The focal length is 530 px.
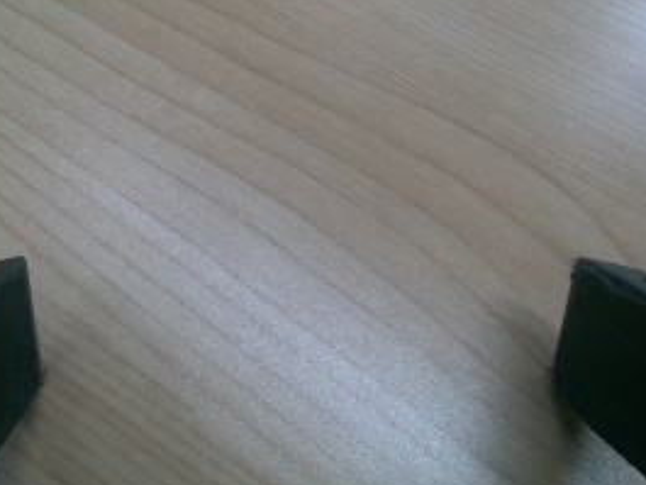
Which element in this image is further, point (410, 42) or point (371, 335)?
point (410, 42)

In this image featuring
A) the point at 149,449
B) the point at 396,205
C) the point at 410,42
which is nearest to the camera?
the point at 149,449

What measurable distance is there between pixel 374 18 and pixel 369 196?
0.05 metres

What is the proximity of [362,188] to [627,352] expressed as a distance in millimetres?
58

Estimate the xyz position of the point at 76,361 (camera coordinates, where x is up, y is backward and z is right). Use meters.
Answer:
(-0.022, -0.093, -0.045)

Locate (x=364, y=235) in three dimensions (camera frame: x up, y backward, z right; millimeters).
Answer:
(1, -112, 8)

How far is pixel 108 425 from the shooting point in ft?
0.29

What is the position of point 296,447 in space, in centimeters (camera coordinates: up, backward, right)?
(-3.6, -9.2, -0.5)

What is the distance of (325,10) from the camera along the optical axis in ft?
0.46

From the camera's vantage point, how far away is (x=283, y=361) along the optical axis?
0.10 metres

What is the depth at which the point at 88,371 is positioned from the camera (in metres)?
0.09

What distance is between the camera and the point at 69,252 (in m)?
0.10

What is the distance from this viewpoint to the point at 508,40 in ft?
0.47

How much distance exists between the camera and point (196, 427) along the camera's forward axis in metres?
0.09

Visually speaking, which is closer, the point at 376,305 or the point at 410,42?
the point at 376,305

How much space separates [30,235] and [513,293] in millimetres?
98

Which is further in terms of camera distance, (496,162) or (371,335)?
(496,162)

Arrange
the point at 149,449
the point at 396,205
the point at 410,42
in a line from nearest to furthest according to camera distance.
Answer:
the point at 149,449 < the point at 396,205 < the point at 410,42

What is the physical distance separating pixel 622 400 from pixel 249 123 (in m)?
0.09

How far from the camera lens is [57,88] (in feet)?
0.39

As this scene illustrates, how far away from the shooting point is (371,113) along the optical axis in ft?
0.41

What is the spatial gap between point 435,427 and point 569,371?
0.02 meters

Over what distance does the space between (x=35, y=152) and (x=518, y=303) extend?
0.349 ft
